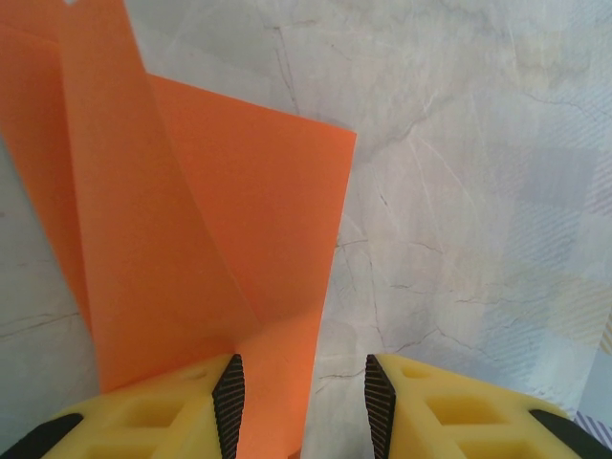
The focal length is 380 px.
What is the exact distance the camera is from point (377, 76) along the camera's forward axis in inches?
4.13

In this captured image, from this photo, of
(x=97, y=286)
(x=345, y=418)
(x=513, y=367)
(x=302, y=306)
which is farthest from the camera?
(x=513, y=367)

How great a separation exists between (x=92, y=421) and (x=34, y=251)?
30mm

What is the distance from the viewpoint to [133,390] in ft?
0.231

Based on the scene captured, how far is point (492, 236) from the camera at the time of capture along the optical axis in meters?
0.179

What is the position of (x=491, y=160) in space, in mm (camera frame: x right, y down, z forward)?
(81, -30, 159)

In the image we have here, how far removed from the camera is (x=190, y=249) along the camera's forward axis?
8.1 centimetres

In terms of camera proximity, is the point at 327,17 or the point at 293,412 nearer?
the point at 327,17

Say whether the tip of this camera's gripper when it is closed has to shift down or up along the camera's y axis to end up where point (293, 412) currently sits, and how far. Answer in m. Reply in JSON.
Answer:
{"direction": "down", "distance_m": 0.021}

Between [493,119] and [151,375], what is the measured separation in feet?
0.503

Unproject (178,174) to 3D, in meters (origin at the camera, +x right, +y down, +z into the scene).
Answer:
(-0.024, -0.011, 0.075)

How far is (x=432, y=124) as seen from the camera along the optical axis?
127 mm

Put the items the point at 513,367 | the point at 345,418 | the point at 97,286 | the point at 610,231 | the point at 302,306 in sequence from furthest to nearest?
the point at 610,231, the point at 513,367, the point at 345,418, the point at 302,306, the point at 97,286

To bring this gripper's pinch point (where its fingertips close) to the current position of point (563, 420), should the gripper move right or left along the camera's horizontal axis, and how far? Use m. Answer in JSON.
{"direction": "right", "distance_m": 0.041}

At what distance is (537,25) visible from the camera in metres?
0.158

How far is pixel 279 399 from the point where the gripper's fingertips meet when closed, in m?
0.023

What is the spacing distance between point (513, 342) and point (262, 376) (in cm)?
19.9

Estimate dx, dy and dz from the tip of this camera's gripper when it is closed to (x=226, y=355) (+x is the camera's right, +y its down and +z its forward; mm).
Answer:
(-18, -7, -7)

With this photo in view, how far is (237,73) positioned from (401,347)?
0.118 m

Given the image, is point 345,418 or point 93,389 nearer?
point 93,389

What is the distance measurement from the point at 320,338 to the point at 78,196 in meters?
0.078

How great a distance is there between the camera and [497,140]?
15.9 cm

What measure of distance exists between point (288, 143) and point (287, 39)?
2.3 cm

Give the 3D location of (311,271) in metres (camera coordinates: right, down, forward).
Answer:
(0.003, 0.011, 0.105)

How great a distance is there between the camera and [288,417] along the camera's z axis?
11.4 cm

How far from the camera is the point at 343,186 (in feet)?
0.347

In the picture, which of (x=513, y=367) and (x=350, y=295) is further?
(x=513, y=367)
